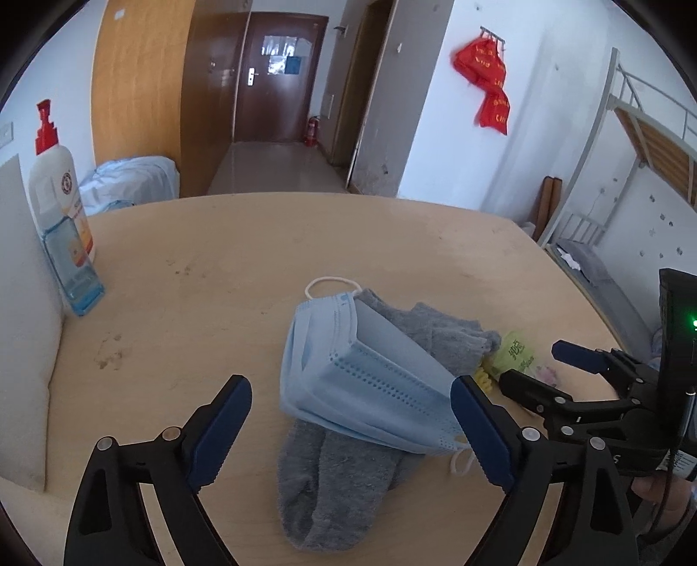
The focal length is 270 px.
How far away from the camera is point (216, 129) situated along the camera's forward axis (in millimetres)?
1849

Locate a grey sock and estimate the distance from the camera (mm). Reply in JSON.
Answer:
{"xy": [330, 487], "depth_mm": 107}

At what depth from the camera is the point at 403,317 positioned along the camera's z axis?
0.172 m

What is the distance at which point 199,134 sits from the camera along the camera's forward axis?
52.00 inches

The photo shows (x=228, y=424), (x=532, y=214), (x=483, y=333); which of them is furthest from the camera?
(x=532, y=214)

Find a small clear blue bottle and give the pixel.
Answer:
(72,265)

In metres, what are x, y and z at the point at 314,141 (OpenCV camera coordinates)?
(-0.485, -2.195, 3.149)

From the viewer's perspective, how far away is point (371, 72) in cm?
188.2

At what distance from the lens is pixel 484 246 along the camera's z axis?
365 mm

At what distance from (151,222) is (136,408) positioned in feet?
0.797

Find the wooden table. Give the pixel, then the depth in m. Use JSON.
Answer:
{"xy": [196, 261], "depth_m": 0.227}

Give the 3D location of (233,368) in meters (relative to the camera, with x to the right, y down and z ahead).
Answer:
(-0.078, 0.043, 0.164)

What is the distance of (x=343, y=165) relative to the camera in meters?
2.644

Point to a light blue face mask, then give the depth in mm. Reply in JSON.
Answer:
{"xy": [348, 383], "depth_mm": 106}

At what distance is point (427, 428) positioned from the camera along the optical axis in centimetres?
11.5

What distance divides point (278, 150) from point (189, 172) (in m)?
1.960

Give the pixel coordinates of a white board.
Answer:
(21, 327)

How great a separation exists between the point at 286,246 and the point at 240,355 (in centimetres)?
13.4

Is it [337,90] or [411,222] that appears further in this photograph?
[337,90]

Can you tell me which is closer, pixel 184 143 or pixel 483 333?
pixel 483 333

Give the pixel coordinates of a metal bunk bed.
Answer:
(631, 144)

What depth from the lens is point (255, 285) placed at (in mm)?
220

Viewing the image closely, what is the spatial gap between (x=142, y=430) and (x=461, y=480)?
20.5cm
